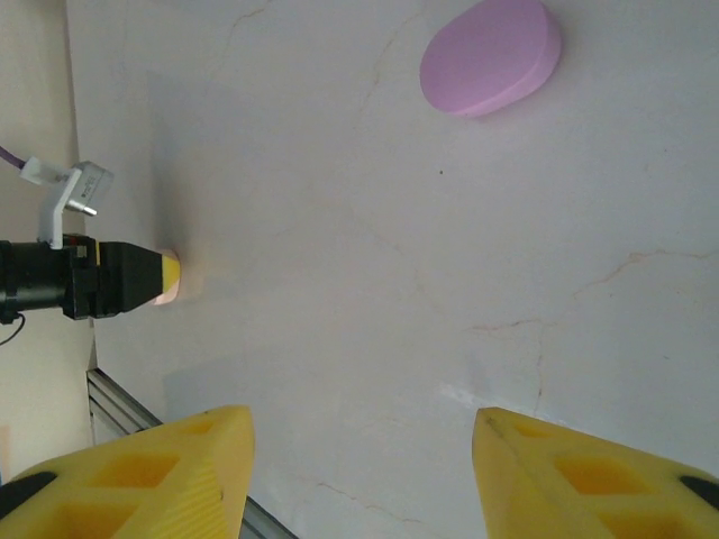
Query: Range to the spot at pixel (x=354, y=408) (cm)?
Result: 29.6
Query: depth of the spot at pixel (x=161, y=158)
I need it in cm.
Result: 44.7
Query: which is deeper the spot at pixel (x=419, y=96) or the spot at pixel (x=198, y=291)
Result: spot at pixel (x=198, y=291)
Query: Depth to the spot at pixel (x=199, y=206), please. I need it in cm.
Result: 40.4
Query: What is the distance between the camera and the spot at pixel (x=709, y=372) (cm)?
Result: 16.3
